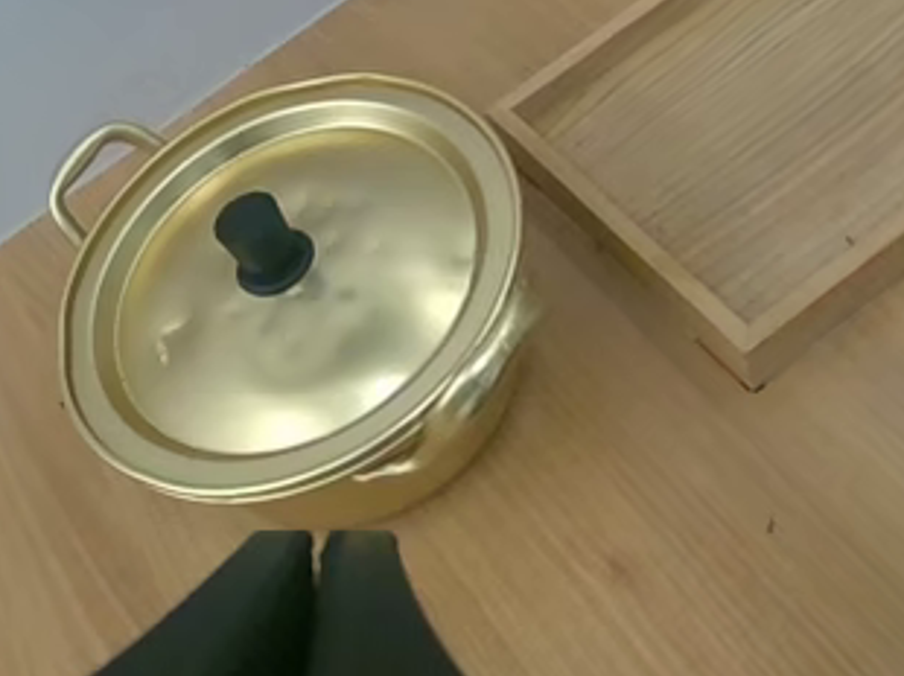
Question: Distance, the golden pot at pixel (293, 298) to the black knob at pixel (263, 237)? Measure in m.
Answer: 0.023 meters

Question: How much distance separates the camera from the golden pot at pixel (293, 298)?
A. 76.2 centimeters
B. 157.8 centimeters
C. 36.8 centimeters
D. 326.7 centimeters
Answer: C

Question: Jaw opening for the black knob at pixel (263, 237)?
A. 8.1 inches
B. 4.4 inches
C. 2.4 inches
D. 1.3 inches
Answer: D

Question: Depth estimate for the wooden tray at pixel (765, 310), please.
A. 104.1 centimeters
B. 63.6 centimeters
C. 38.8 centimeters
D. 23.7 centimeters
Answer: C

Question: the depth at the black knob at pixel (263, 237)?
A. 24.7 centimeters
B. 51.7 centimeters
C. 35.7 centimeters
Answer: C

